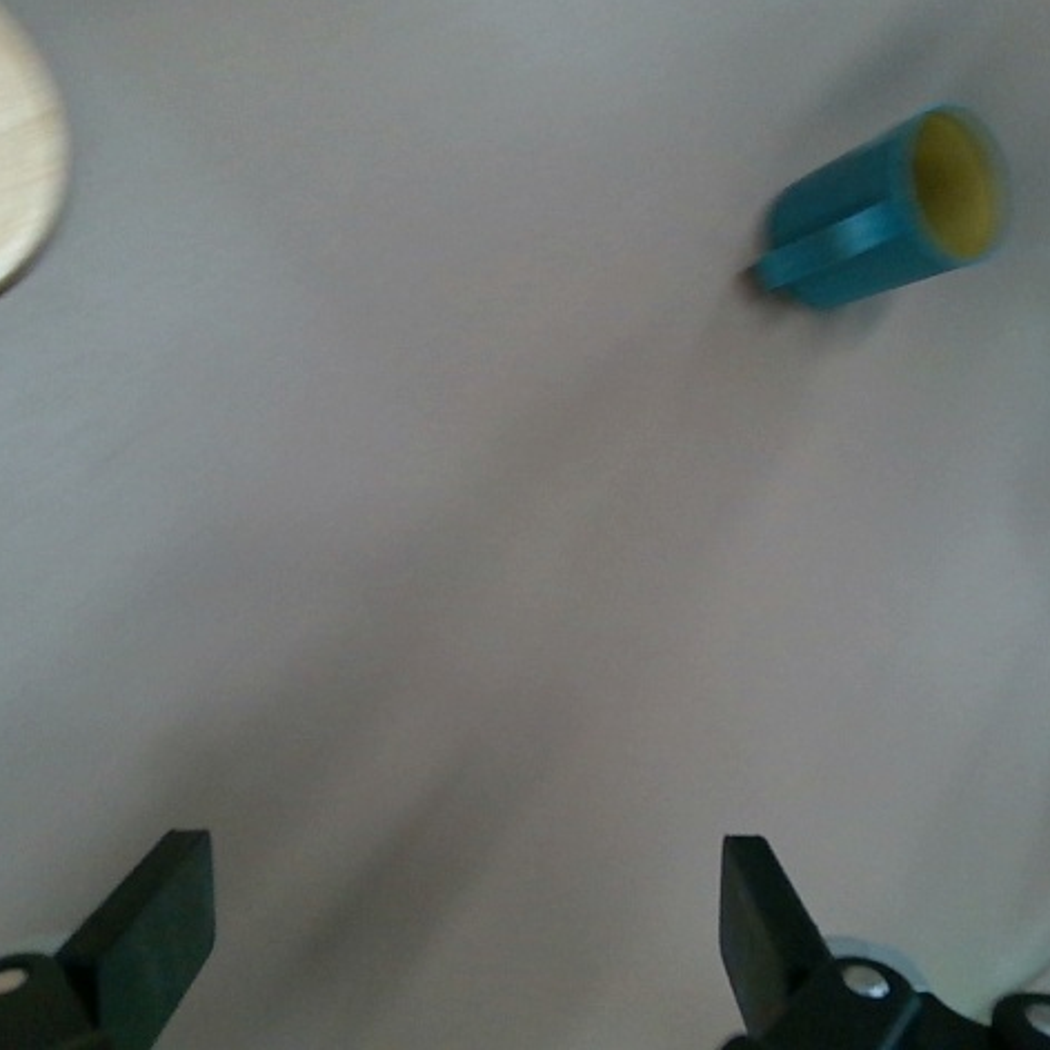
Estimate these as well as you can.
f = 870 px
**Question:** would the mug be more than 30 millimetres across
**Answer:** Yes.

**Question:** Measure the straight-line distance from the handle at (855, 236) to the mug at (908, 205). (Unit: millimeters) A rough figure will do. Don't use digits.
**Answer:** Twenty-eight millimetres.

